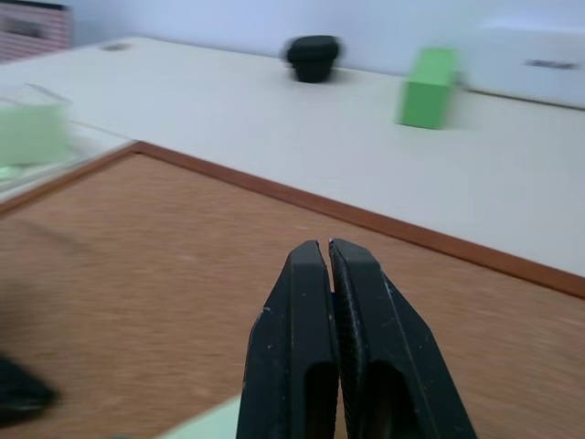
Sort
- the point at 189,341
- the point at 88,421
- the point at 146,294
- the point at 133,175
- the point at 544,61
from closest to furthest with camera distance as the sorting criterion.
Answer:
the point at 88,421 < the point at 189,341 < the point at 146,294 < the point at 133,175 < the point at 544,61

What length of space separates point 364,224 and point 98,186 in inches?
8.07

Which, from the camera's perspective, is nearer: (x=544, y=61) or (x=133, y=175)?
(x=133, y=175)

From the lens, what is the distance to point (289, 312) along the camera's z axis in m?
0.07

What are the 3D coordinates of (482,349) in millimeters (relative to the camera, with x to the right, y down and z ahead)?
(88, 59, 162)

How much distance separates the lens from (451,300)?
7.28 inches

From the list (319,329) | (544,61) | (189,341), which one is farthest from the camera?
(544,61)

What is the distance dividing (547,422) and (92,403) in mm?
178

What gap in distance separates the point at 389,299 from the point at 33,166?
0.36 meters

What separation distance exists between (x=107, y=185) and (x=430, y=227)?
243 millimetres

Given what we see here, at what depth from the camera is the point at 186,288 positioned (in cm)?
19.1

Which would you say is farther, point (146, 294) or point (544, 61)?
point (544, 61)

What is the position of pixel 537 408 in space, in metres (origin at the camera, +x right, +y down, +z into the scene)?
(0.099, 0.075, 0.141)

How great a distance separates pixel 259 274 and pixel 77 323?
9.3cm

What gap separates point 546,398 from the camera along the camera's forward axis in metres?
0.14

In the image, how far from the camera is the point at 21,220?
24.3 cm

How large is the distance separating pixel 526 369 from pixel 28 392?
0.20 m

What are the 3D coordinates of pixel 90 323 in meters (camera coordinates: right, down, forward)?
(-0.096, 0.050, 0.173)

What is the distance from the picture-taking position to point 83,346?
163mm

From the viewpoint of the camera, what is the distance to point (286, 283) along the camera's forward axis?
0.08 meters

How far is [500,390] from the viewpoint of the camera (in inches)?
5.76

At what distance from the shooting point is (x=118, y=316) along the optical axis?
0.578 ft

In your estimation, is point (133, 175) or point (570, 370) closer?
point (570, 370)
